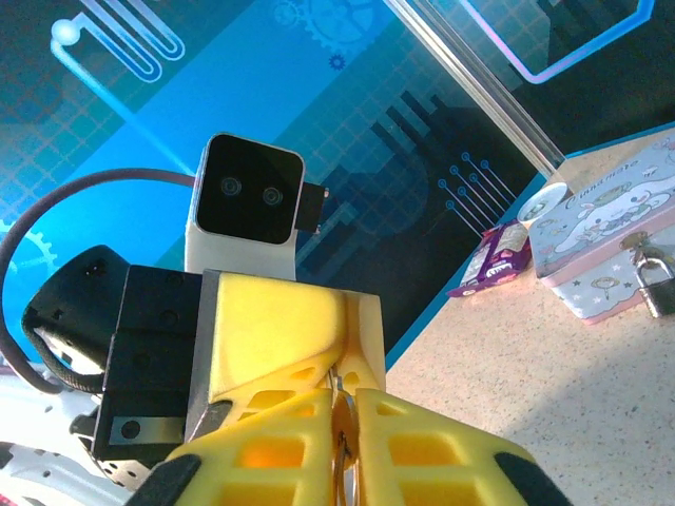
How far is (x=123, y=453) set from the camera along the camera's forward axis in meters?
0.140

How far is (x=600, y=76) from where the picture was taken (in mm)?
629

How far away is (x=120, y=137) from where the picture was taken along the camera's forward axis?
2.204ft

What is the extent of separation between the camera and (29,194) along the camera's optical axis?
642 mm

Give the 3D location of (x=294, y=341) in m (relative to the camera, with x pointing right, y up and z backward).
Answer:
(-0.010, -0.019, -0.096)

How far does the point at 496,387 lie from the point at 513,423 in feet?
0.191

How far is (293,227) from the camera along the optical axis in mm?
182

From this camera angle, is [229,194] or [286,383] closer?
[286,383]

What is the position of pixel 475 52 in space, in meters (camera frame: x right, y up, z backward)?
(0.255, 0.385, -0.768)

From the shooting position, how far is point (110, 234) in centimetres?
66.8

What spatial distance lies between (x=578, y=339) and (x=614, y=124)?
0.452 m

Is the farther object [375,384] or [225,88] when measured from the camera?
[225,88]

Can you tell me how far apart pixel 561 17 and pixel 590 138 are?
0.226 m

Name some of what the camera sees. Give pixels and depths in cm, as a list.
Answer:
- padlock (654,276): 36.0 cm

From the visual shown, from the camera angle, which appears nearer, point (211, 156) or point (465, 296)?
point (211, 156)

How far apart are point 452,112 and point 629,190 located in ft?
1.499

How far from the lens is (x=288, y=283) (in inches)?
4.04

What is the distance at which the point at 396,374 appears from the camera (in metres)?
0.663
